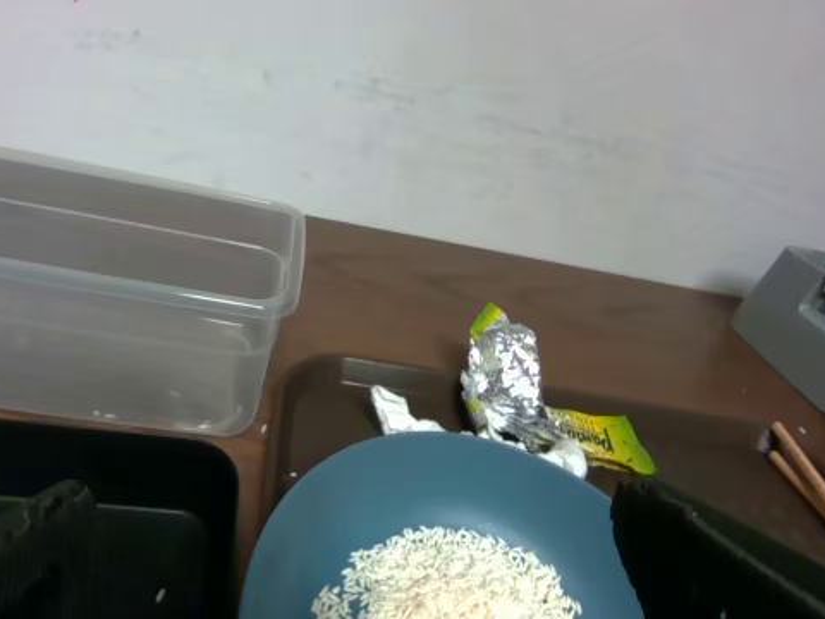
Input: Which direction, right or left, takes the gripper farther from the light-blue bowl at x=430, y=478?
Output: left
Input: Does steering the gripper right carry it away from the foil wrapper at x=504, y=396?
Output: No
